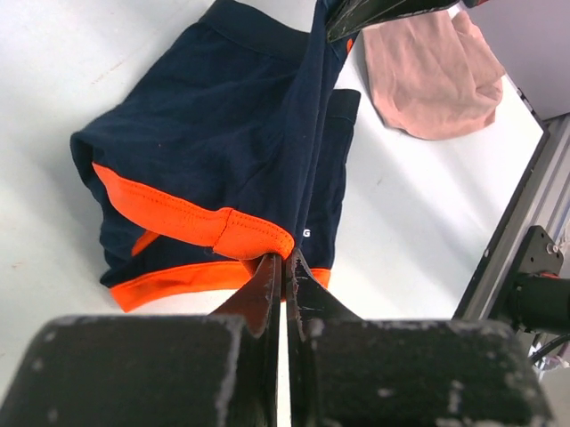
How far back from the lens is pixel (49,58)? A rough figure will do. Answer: roughly 9 in
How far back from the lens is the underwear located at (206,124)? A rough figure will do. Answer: roughly 10 in
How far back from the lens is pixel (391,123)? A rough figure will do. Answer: roughly 14 in
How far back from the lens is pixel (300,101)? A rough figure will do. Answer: roughly 7 in
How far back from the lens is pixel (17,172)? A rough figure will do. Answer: roughly 9 in
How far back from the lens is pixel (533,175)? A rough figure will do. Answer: roughly 18 in
